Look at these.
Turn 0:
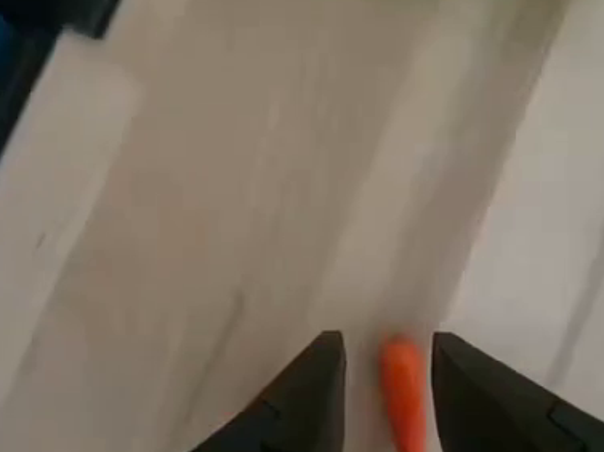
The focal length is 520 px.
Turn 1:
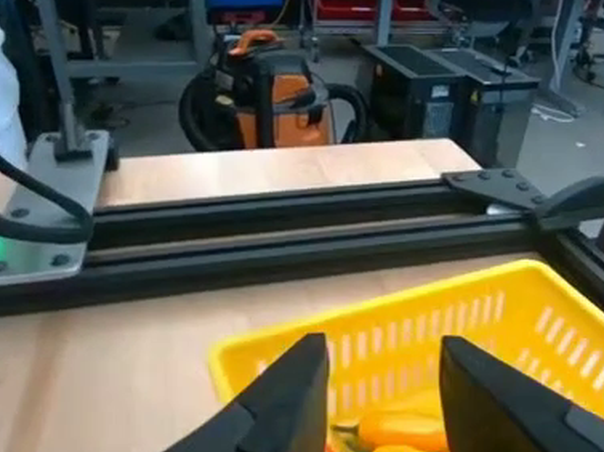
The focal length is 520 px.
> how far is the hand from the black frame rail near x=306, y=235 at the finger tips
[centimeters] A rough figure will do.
approximately 21 cm
